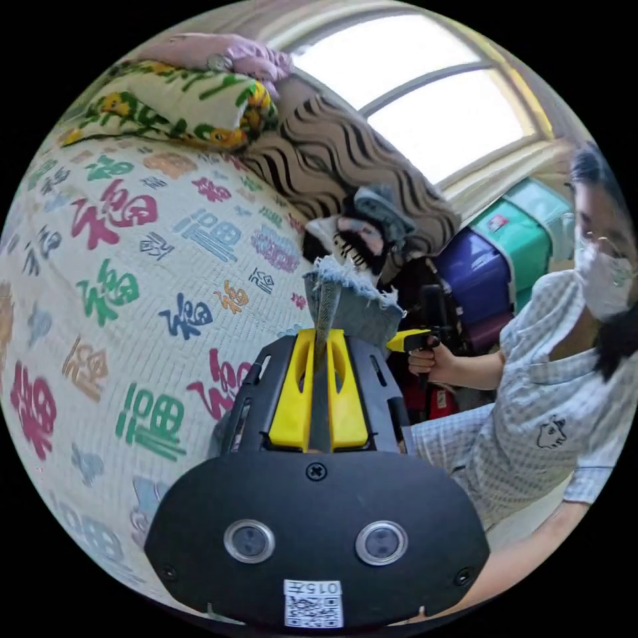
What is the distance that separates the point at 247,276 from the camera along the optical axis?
1.152ft

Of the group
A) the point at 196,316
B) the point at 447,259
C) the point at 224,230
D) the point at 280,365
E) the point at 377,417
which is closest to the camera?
the point at 377,417

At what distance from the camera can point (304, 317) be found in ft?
1.41

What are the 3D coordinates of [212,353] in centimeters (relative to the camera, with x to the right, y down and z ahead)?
(-16.0, 4.1, 24.4)

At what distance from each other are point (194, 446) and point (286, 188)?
0.83 metres

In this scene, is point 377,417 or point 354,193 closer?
point 377,417

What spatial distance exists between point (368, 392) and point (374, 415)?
1.2 centimetres

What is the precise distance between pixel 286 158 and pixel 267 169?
85 millimetres

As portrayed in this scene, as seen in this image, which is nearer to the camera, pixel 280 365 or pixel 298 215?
pixel 280 365

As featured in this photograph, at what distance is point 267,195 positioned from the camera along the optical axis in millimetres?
561

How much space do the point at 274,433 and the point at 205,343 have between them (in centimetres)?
23.6

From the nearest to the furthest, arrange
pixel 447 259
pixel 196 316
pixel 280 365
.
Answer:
pixel 280 365, pixel 196 316, pixel 447 259

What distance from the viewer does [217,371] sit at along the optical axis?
239 millimetres

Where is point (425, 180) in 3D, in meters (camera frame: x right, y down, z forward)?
(0.425, -0.594, 0.556)

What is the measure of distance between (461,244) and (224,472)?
1080 millimetres

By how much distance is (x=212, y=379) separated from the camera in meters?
0.23

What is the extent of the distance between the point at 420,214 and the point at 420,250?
0.561ft

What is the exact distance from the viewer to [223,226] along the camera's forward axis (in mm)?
350

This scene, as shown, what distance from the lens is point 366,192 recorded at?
53.7 cm

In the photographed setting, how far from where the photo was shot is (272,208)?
1.781 feet

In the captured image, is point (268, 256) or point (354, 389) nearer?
point (354, 389)

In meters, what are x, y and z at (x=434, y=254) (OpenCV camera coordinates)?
(0.547, -0.339, 0.767)

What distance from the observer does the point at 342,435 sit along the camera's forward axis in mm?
62
